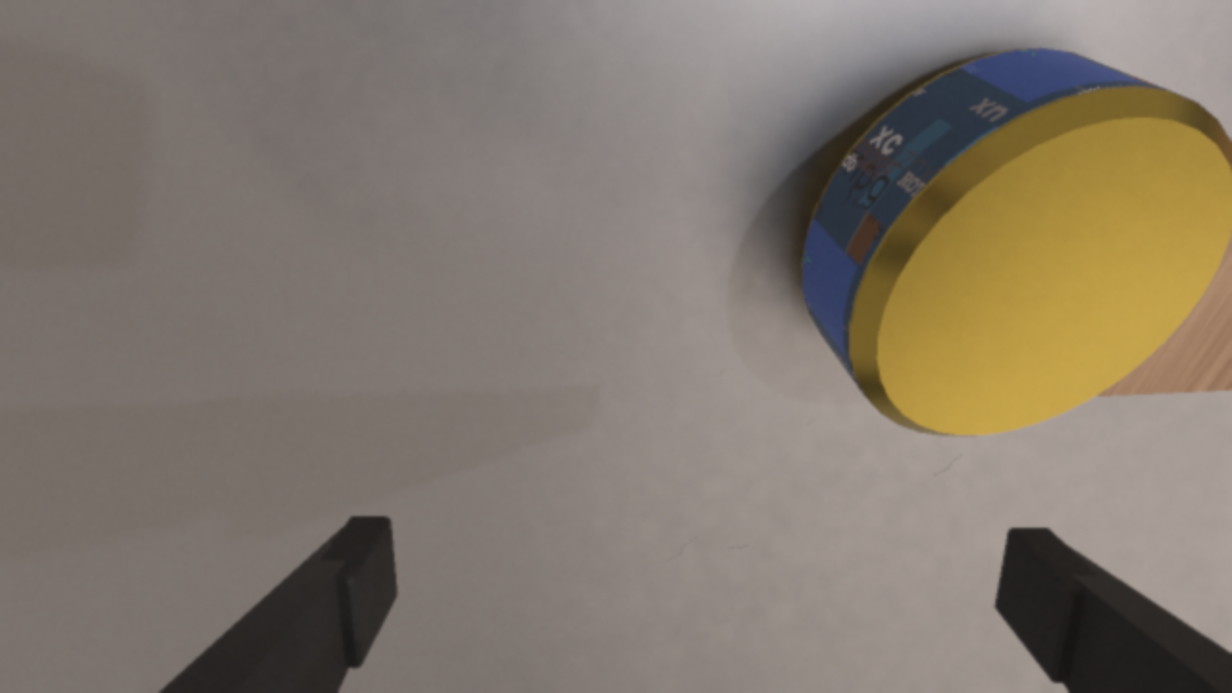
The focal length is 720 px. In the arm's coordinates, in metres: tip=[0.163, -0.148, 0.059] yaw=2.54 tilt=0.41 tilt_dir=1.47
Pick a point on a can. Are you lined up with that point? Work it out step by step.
Can: pixel (1015, 239)
Going straight down, the gripper lands at: (600, 275)
Offset right in the image ≈ 0.075 m
Offset up in the image ≈ 0.020 m
Image right, in the arm's axes = (cos(yaw), sin(yaw)) = (cos(2.54), sin(2.54)) = (-0.824, 0.566)
Image up, in the arm's axes = (-sin(yaw), cos(yaw)) = (-0.566, -0.824)
Move = offset right × image right + offset up × image up = 0.075 × (-0.824, 0.566) + 0.020 × (-0.566, -0.824) = (-0.073, 0.026) m
Target = tip + move = (0.163, -0.148) + (-0.073, 0.026) = (0.090, -0.122) m
Length of the move = √((-0.073)² + 0.026²) = 0.077 m
Lined up (within 0.02 m)? 0.077 ≥ 0.02, so no
